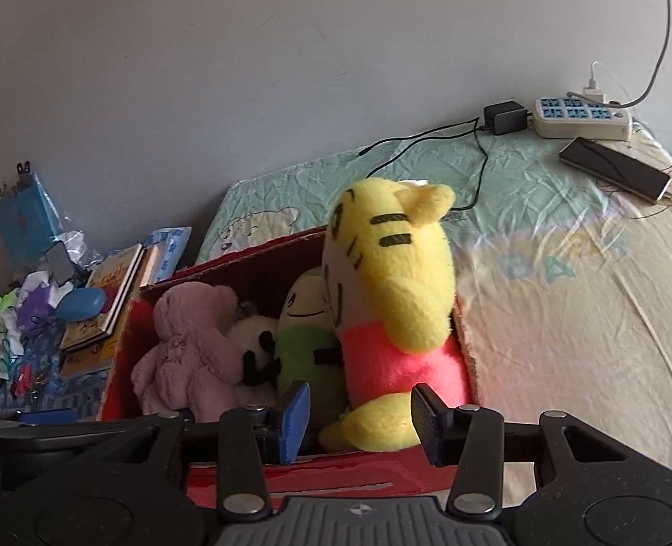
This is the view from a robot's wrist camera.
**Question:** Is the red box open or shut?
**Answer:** The red box is open.

**Question:** Now determine: the red cardboard box at (x=361, y=479) or the pink bear at (x=187, y=352), which is farther from the camera? Return JSON.
**Answer:** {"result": "pink bear"}

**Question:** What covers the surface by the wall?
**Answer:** a patterned cloth sheet

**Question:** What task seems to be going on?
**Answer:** sorting or packing plush toys

